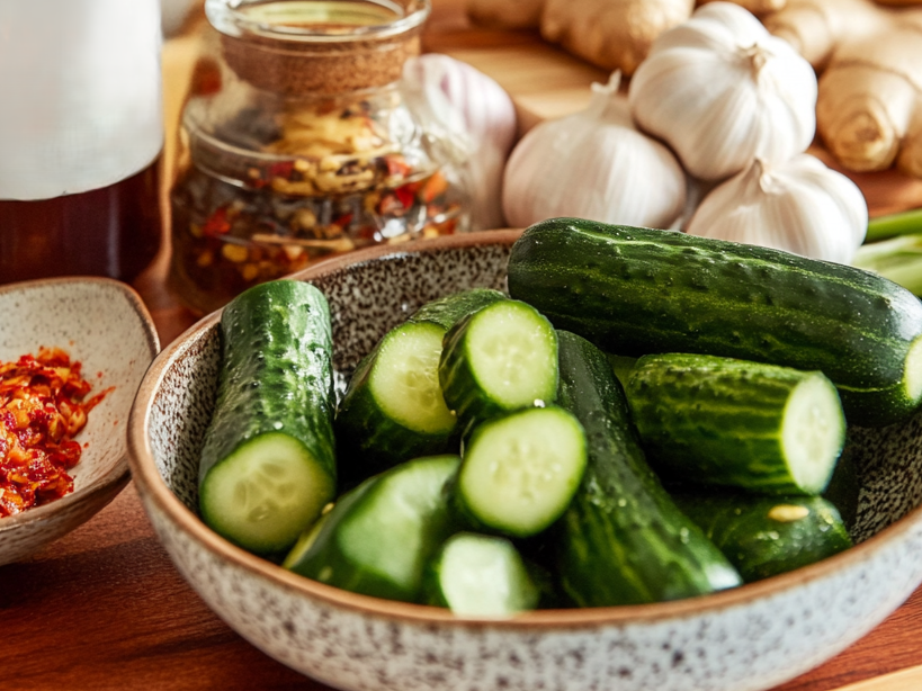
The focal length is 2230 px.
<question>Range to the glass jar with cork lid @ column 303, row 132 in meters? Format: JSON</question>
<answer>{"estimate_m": 0.636}</answer>
